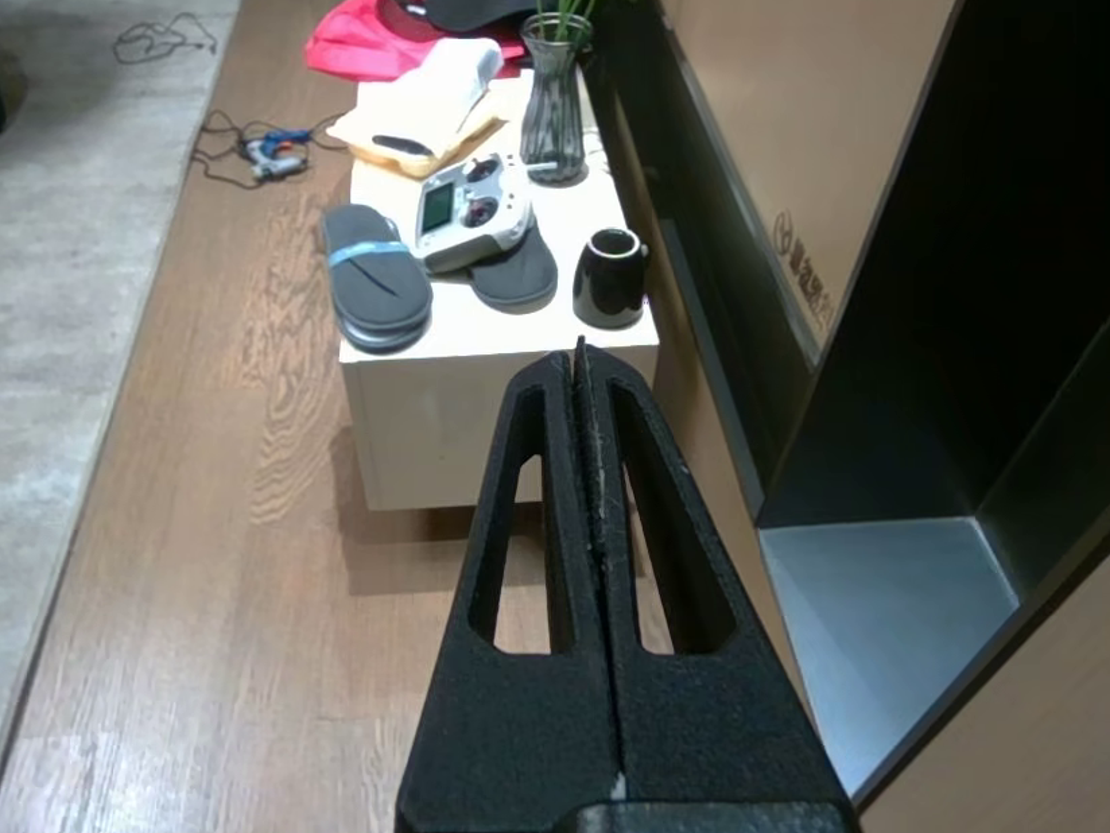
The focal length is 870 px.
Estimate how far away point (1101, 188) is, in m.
0.65
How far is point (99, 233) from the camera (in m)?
1.84
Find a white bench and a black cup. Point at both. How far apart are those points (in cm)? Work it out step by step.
White bench: pixel (447, 426), depth ~ 111.1 cm
Black cup: pixel (613, 278), depth ~ 101.9 cm
Gap in the image plane ~ 26.6 cm
Depth gap = 111.1 - 101.9 = 9.2 cm
Distance = sqrt(gap in the image plane**2 + depth gap**2) = sqrt(26.6**2 + 9.2**2) = 28.1 cm
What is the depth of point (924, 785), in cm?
63.9
